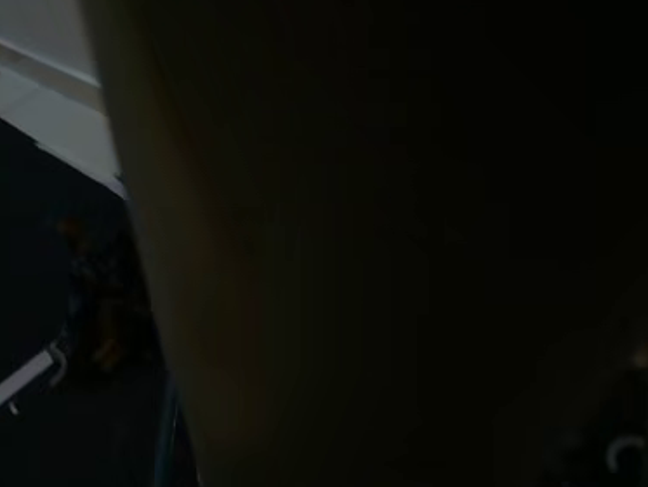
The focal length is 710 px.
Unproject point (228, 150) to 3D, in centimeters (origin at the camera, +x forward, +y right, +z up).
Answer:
(4.4, -0.6, 0.6)

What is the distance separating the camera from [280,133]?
0.144 feet

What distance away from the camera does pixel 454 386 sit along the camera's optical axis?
0.167 ft

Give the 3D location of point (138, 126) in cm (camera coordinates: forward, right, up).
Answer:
(4.5, -1.2, 0.8)

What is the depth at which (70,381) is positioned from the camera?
3.348 feet

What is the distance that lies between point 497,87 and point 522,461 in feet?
0.10

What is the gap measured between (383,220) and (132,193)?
1.8 centimetres

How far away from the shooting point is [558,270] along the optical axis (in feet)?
0.15

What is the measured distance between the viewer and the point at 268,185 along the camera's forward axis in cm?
4.5

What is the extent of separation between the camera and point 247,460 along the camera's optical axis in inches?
2.26

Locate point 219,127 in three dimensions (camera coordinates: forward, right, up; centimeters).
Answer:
(4.4, -0.7, 0.7)

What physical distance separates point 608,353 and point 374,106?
2.5cm

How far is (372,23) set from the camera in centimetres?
4.2

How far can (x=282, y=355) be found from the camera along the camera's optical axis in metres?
0.05

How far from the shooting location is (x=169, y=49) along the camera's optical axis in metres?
0.04
